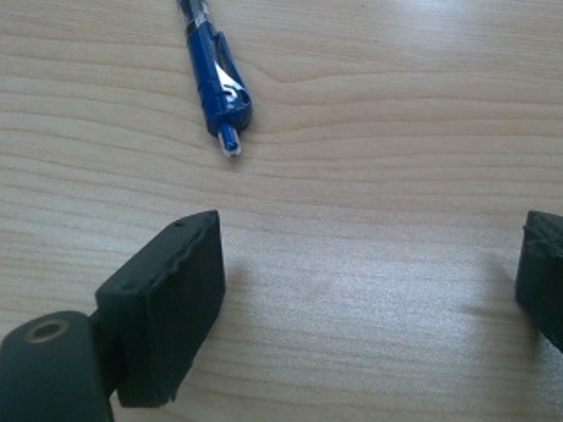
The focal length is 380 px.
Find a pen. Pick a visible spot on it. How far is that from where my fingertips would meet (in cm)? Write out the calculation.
Where the fingertips would meet: at (367, 232), depth ≈ 11.2 cm
Pen: at (215, 83), depth ≈ 12.9 cm
Ahead = object depth − fingertip depth = 12.9 − 11.2 = 1.7 cm
Right of the fingertips ≈ -5.0 cm
Down from the fingertips ≈ -4.9 cm
Total distance = √(ahead² + right² + down²) = √(1.7² + (-5.0)² + (-4.9)²) = 7.2 cm
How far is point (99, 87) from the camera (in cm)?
14.0
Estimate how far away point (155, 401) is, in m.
0.065
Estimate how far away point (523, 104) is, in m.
0.136
